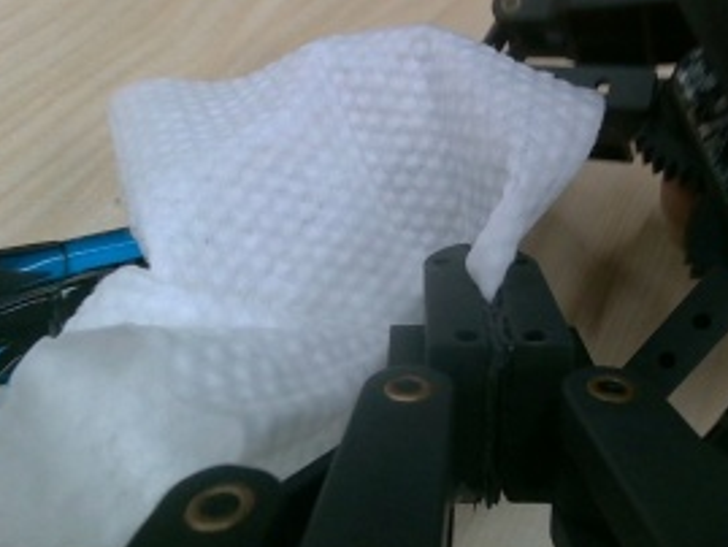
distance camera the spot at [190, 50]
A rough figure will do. around 181mm
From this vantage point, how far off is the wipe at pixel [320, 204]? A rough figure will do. around 112mm
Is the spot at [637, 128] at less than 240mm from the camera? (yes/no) yes
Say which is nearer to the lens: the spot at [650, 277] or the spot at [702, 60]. the spot at [702, 60]
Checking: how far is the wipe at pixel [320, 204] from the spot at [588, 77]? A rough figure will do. around 65mm
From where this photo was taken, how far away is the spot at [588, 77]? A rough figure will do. around 122mm
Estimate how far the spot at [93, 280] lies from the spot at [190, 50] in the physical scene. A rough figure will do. around 100mm
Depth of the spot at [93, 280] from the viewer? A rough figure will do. around 107mm
